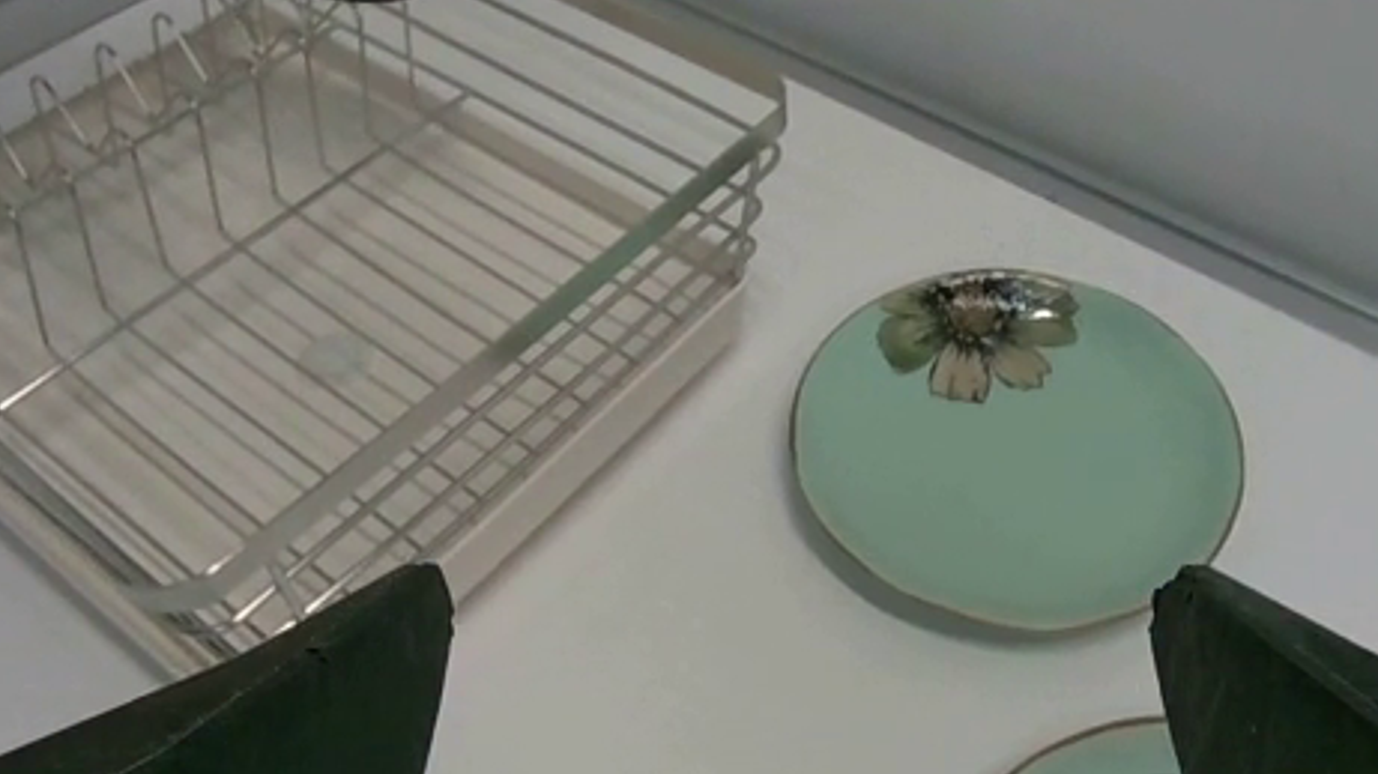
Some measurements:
Would the horizontal pixel coordinate of the centre be larger than that of the rack at (x=267, y=291)? -> yes
If the rack at (x=267, y=291) were slid sideways to the farther side edge of the photo, which edge would it reach, right or left? -> right
